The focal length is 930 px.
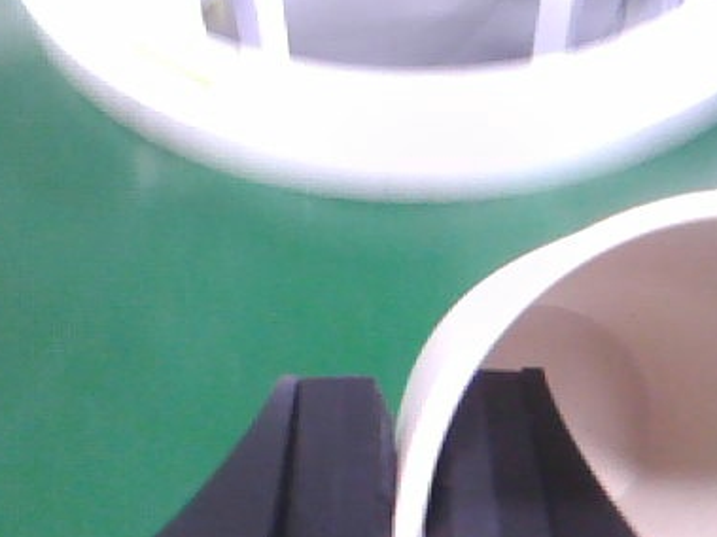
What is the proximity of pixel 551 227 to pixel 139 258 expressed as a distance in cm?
20.9

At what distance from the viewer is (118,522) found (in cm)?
39.8

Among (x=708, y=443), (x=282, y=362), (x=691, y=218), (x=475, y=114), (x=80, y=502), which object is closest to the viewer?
(x=691, y=218)

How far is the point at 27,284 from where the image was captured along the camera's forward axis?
1.550ft

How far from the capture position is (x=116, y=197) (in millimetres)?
503

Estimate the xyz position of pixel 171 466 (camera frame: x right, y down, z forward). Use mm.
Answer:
(-80, 84, 413)

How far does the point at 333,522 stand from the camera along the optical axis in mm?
92

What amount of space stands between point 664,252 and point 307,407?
0.06 metres

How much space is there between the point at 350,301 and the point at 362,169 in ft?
0.23

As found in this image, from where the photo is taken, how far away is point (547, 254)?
11.9 cm

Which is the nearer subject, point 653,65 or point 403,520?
point 403,520

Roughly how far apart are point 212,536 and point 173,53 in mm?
455

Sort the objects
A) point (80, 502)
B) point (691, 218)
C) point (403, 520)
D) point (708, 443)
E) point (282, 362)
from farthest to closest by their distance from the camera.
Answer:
point (282, 362) → point (80, 502) → point (708, 443) → point (691, 218) → point (403, 520)

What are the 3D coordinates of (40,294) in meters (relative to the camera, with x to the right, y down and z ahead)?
(-0.154, 0.012, 0.469)

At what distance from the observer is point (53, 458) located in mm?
416

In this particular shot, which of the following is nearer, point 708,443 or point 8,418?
point 708,443

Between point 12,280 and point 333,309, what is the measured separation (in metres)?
0.16

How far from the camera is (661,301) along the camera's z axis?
15.6 centimetres

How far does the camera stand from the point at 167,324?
45.4cm

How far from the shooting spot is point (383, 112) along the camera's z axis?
475 mm

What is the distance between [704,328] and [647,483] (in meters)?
0.04

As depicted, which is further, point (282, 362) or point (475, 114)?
point (475, 114)

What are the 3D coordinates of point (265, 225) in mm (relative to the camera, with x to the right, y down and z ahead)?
(-48, -22, 486)
